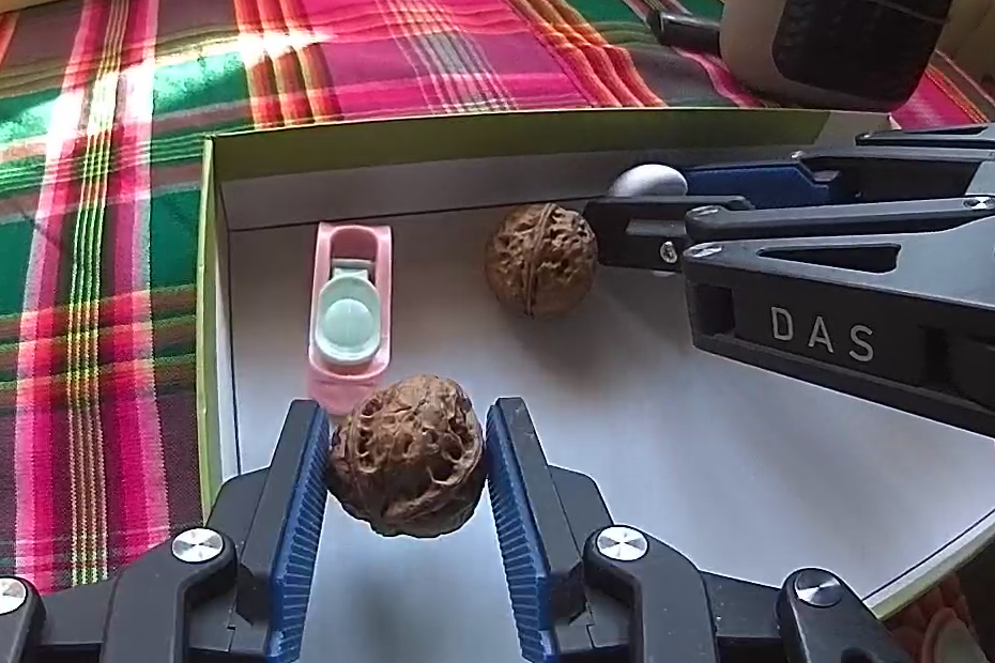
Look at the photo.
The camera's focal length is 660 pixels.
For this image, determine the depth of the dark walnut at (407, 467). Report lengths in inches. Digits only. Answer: 4.1
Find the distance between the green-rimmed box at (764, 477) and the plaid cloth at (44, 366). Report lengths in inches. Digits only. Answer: 7.4
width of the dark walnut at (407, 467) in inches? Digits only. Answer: 1.0
